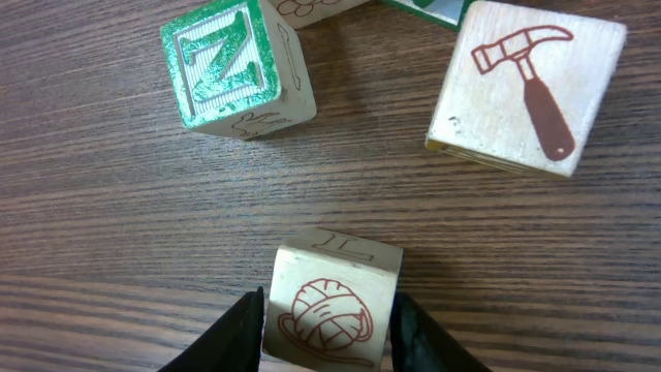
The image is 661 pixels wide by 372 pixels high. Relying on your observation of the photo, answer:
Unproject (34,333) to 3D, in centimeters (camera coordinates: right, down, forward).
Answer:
(-13.2, 6.7, 15.0)

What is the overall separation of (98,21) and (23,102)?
0.173 feet

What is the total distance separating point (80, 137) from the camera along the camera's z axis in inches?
5.42

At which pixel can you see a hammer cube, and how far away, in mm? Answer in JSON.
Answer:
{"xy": [527, 85], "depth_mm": 67}

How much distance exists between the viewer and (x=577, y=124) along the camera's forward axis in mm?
65

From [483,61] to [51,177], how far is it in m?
0.17

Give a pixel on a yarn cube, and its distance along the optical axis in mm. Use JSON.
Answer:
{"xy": [333, 303], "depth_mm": 82}

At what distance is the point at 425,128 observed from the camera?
0.331 feet

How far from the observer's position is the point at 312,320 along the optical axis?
0.275 feet

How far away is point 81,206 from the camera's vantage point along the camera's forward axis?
0.456 ft

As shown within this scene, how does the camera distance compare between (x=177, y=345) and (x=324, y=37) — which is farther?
(x=177, y=345)

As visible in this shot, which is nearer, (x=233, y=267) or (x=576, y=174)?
(x=576, y=174)

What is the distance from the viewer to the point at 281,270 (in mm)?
85

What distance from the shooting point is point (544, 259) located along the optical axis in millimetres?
94

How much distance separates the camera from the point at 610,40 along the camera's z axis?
6.3 cm

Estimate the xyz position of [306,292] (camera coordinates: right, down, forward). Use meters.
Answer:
(-0.005, 0.027, 0.084)

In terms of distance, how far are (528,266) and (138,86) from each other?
0.15m

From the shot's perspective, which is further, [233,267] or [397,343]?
[233,267]

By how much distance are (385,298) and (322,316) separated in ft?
0.05
